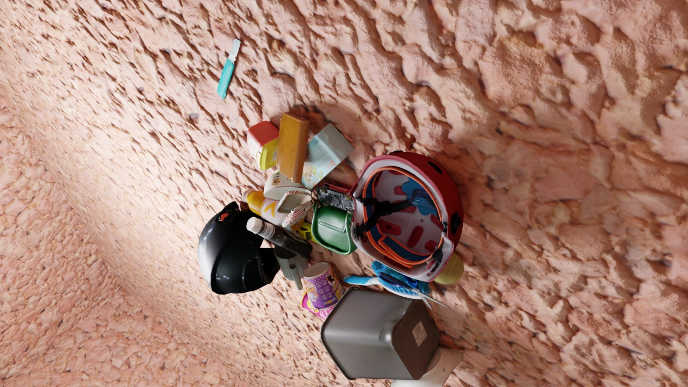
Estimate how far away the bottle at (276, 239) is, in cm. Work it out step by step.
Opposite edges: (247, 221), (311, 252)
Real size across the view ≈ 18.3 cm
Apparent size = √((311 - 247)² + (252 - 221)²) = 71 px
Focal length ≈ 490 px
Distance from the camera = focal length × real size / apparent size = 490 × 18.3 / 71 = 126.3 cm
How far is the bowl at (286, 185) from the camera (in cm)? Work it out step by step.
Opposite edges: (273, 173), (310, 193)
Real size across the view ≈ 10.0 cm
Apparent size = √((310 - 273)² + (193 - 173)²) = 42 px
Distance from the camera = focal length × real size / apparent size = 490 × 10.0 / 42 = 116.7 cm
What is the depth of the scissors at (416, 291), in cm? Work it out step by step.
Opposite edges: (387, 274), (447, 307)
Real size across the view ≈ 14.7 cm
Apparent size = √((447 - 387)² + (307 - 274)²) = 68 px
Distance from the camera = focal length × real size / apparent size = 490 × 14.7 / 68 = 105.9 cm
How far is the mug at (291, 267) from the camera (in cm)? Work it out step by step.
Opposite edges: (273, 248), (308, 266)
Real size across the view ≈ 11.1 cm
Apparent size = √((308 - 273)² + (266 - 248)²) = 39 px
Distance from the camera = focal length × real size / apparent size = 490 × 11.1 / 39 = 139.5 cm
